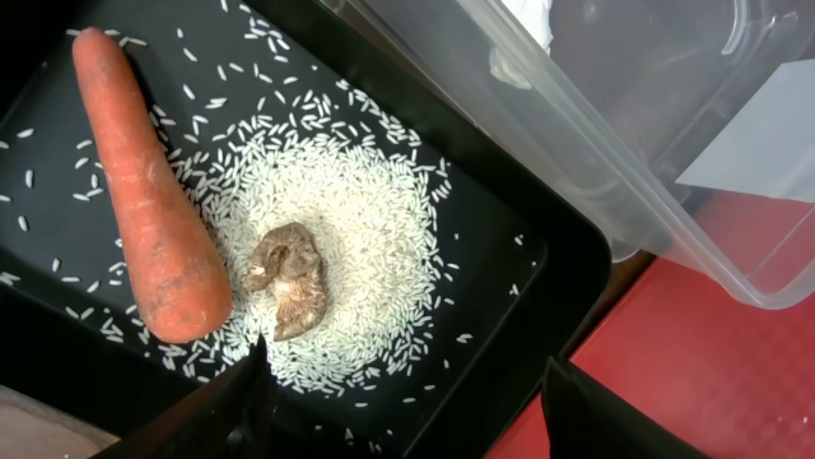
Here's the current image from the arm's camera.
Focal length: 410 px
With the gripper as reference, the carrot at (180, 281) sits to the left.
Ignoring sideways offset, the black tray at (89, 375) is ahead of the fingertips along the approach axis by 5.8 cm.
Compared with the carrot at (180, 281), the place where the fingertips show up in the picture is lower.
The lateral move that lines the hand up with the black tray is 13.4 cm to the left.
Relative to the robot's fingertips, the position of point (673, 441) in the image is lower.
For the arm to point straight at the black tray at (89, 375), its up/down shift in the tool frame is 5.9 cm down.
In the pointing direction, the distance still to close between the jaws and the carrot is 6.4 cm.
